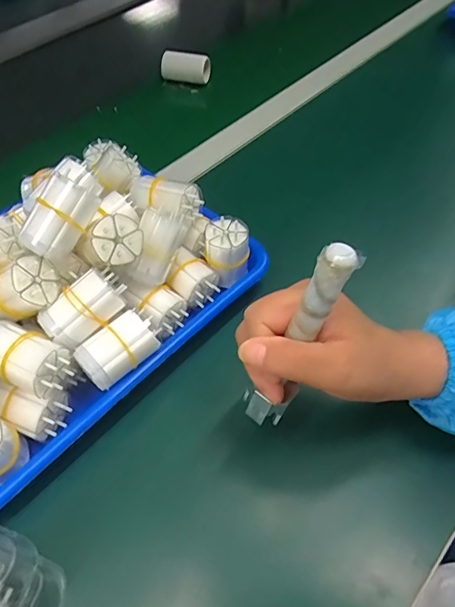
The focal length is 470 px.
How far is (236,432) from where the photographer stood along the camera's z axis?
0.387m

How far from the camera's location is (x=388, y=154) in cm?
96.6

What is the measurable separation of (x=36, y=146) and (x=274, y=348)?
1946 mm

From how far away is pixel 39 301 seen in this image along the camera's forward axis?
333 mm

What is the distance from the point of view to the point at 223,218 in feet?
1.353

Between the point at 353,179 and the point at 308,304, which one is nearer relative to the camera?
the point at 308,304

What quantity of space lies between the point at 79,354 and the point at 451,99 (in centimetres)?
80.9

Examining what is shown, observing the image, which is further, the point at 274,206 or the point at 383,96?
the point at 274,206

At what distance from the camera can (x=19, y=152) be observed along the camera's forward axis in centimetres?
187.3

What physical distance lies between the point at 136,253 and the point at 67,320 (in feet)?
0.234

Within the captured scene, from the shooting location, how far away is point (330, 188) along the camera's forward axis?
104.4cm

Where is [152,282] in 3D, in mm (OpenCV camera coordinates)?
(-63, -17, 390)

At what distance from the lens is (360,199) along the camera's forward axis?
1.098 m

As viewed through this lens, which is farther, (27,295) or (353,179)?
(353,179)

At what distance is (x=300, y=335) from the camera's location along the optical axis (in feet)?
0.858

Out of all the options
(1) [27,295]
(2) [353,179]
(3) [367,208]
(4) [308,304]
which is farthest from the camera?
(3) [367,208]

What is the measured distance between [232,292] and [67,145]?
180.5 cm

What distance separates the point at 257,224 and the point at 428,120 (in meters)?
0.445

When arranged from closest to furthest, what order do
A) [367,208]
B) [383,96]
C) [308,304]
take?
[308,304], [383,96], [367,208]

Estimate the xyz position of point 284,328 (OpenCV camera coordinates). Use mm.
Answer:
(33, 14, 274)

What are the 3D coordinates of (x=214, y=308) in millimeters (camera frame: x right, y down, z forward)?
(-11, 4, 409)

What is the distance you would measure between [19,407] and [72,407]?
1.53 inches

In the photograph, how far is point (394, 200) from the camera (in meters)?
1.130
